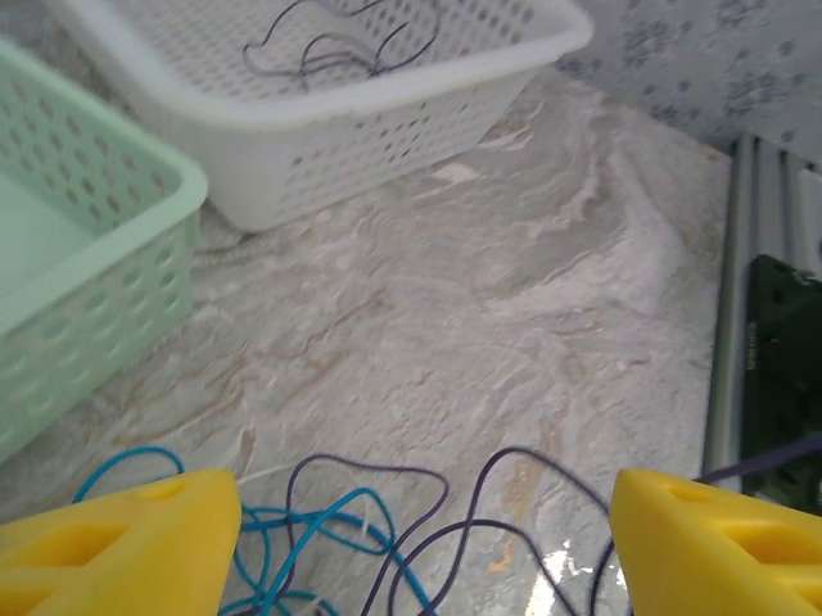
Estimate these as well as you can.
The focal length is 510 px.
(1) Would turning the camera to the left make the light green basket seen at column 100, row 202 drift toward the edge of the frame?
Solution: no
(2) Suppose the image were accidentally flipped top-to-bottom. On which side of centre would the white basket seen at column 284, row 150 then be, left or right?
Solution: left
